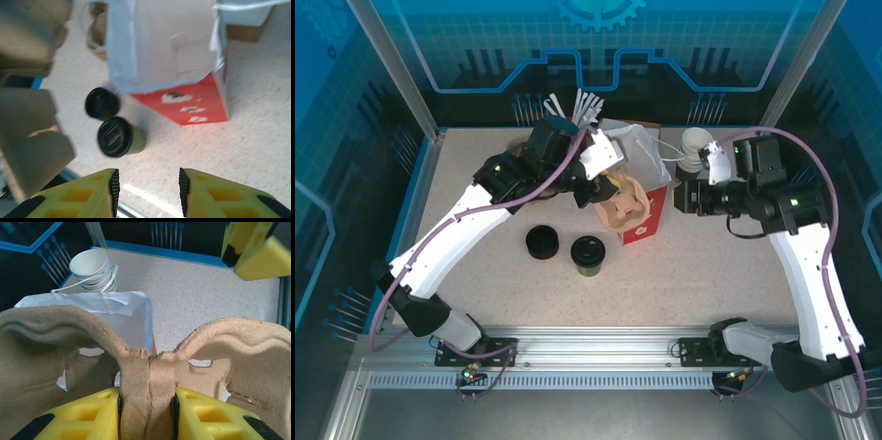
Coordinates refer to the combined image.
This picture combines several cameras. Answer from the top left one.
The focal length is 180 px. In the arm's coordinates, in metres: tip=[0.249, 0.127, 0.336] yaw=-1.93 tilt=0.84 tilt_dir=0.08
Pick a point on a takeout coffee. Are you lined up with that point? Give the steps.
Takeout coffee: pixel (121, 137)
Spot straight below the gripper: (214, 165)
Gap right in the image ≈ -0.158 m
Gap up in the image ≈ 0.056 m
Image right, in the arm's axes = (cos(yaw), sin(yaw)) = (cos(-1.93), sin(-1.93)) = (-0.352, -0.936)
Image up, in the arm's axes = (-sin(yaw), cos(yaw)) = (0.936, -0.352)
Move = gap right * image right + gap up * image up = -0.158 * (-0.352, -0.936) + 0.056 * (0.936, -0.352) = (0.108, 0.128) m
New position = tip + move = (0.249, 0.127) + (0.108, 0.128) = (0.357, 0.255) m
Length of the move = sqrt(0.108^2 + 0.128^2) = 0.167 m
Lined up (within 0.02 m)? 0.167 >= 0.02, so no
